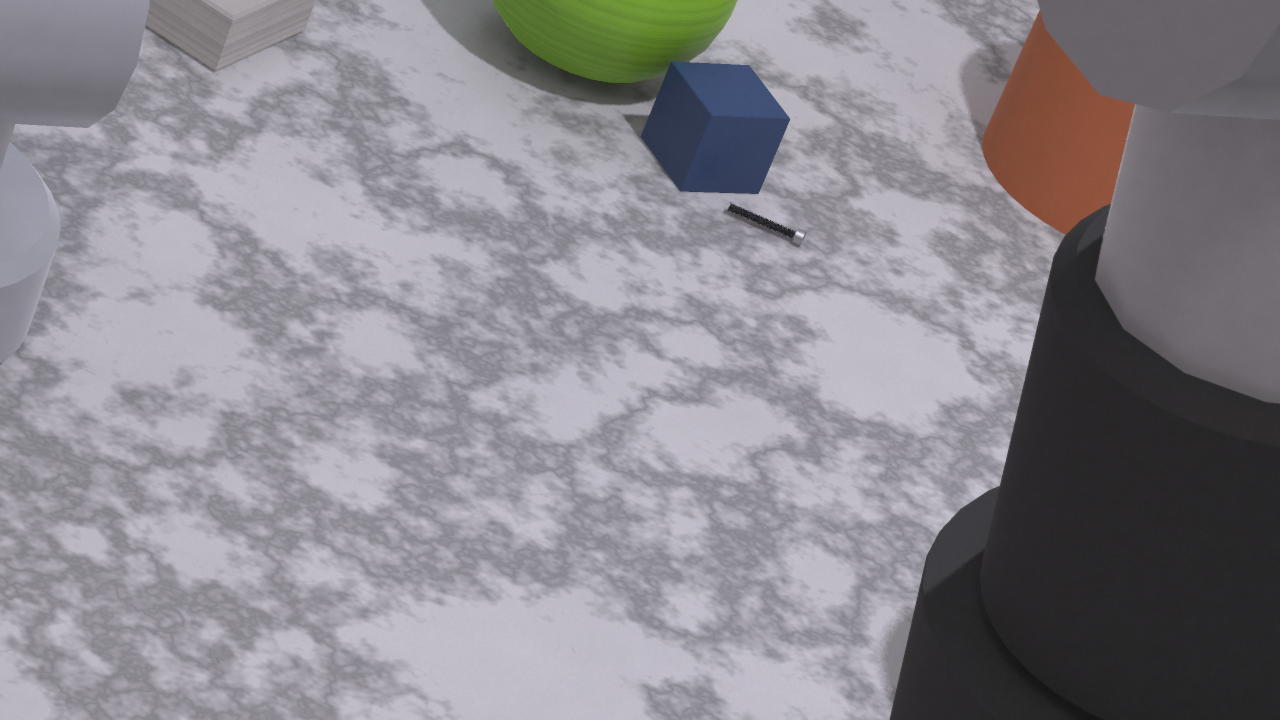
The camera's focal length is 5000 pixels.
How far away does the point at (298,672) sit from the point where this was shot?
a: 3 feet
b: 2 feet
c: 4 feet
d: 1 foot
c
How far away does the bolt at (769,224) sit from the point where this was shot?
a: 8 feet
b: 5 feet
b
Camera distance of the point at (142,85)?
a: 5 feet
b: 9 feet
a
